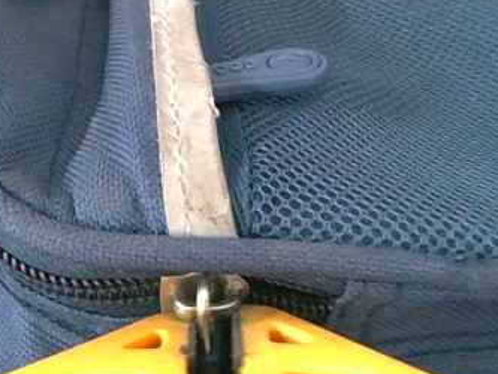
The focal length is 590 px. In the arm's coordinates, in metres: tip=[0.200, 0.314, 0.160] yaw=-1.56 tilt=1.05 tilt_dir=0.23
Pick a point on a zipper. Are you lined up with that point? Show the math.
Zipper: at (314, 307)
Going straight down, the gripper lands at: (217, 336)
Offset right in the picture ≈ 0.015 m
Offset up in the picture ≈ 0.004 m
Picture right, in the arm's axes = (cos(yaw), sin(yaw)) = (cos(-1.56), sin(-1.56)) = (0.011, -1.000)
Picture up, in the arm's axes = (-sin(yaw), cos(yaw)) = (1.000, 0.011)
Move = offset right * picture right + offset up * picture up = 0.015 * (0.011, -1.000) + 0.004 * (1.000, 0.011) = (0.004, -0.015) m
Goal = tip + move = (0.200, 0.314) + (0.004, -0.015) = (0.204, 0.299) m
Distance to move = sqrt(0.004^2 + (-0.015)^2) = 0.016 m
Lined up (within 0.02 m)? 0.016 < 0.02, so yes
